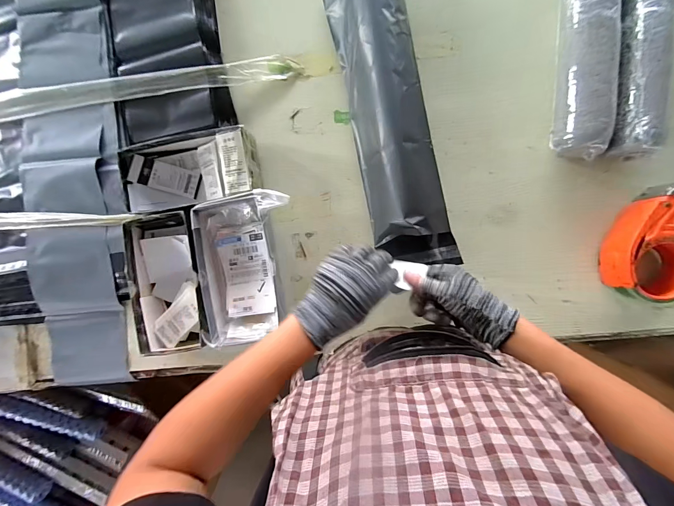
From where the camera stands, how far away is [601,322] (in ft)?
1.50

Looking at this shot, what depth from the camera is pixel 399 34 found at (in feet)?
1.42

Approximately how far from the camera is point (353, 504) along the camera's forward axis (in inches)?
7.51

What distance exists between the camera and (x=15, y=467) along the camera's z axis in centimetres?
93.5

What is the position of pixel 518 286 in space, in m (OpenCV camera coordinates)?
(0.281, 0.051, 0.481)

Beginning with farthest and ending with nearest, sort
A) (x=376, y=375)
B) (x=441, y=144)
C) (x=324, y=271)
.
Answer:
(x=441, y=144) > (x=324, y=271) > (x=376, y=375)

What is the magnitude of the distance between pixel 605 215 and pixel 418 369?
40.4cm

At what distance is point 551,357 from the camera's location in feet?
1.07

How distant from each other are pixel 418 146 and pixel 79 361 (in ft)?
2.29

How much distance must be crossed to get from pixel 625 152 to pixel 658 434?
34.4 centimetres

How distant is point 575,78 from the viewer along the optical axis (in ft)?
1.38

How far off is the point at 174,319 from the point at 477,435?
18.32 inches

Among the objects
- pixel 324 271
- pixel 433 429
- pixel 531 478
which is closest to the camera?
pixel 531 478

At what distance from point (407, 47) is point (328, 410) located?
472 millimetres

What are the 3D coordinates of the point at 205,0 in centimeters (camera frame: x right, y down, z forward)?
(-21.5, -41.1, 50.5)

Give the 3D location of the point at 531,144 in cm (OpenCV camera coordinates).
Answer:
(29.4, -16.3, 46.9)

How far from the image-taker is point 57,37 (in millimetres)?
490

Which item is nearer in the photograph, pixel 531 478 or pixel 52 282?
pixel 531 478

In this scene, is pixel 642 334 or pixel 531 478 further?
pixel 642 334

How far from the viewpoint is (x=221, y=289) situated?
0.51 metres

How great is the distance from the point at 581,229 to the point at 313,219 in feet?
1.35

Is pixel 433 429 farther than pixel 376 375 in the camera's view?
No

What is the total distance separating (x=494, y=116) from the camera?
1.575 feet
